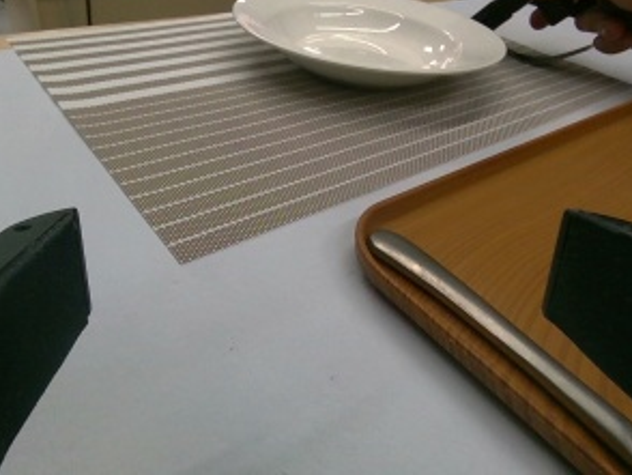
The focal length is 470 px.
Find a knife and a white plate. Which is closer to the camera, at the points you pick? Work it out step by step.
Knife: at (512, 340), depth ≈ 16.4 cm
White plate: at (370, 33), depth ≈ 43.0 cm
Compare the depths: 16.4 < 43.0
Answer: knife
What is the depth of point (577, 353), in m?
0.171
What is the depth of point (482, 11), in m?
0.445
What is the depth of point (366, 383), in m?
0.157
